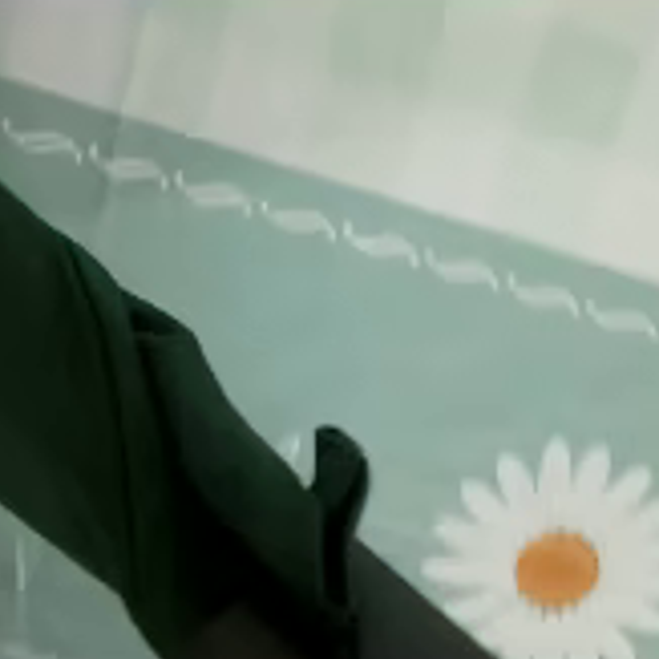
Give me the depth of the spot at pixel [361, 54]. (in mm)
372 mm
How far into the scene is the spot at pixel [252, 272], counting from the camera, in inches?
15.4 in
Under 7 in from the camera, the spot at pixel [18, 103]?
no
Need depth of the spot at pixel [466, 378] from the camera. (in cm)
40.4 cm
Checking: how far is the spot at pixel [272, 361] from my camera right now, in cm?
40.0 cm
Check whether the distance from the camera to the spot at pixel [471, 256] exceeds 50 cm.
no
